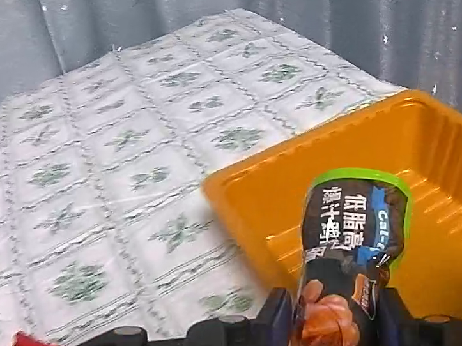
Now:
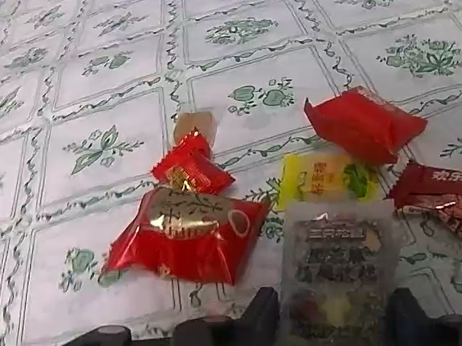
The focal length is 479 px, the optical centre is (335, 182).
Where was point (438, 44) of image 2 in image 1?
[90, 269]
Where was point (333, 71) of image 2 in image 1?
[21, 306]
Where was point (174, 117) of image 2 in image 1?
out of view
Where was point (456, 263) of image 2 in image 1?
out of view
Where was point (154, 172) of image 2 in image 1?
out of view
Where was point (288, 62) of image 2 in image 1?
out of view
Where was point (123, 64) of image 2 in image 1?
out of view
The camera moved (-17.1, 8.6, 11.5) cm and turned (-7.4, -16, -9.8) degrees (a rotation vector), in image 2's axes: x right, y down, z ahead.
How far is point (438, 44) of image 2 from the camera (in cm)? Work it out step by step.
Match in image 1: (90, 269)
Lens distortion: too large to triangulate
Depth ≈ 29.8 cm
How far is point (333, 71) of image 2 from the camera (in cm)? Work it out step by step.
Match in image 1: (21, 306)
Lens distortion: too large to triangulate
Depth ≈ 28.6 cm
